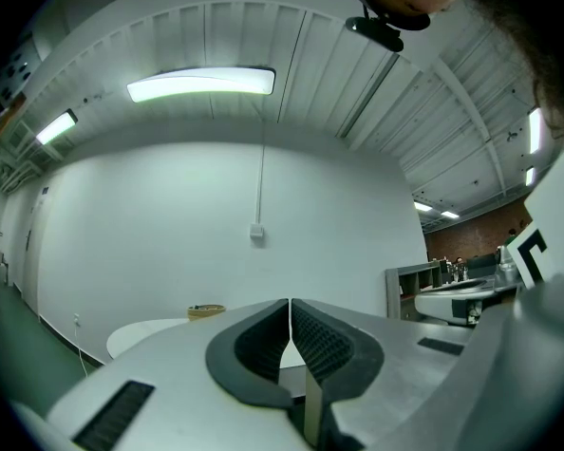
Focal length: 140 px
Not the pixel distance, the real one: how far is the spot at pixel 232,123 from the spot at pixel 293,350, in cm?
That's roughly 187.8 centimetres.
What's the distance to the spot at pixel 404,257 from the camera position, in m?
1.212 metres from the camera.
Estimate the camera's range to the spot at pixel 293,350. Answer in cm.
Roughly 43.6 centimetres.
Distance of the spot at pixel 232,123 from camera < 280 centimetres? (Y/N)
Y.
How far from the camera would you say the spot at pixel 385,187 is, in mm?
Roughly 1466 millimetres.
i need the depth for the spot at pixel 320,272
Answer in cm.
Depth: 100.9 centimetres.
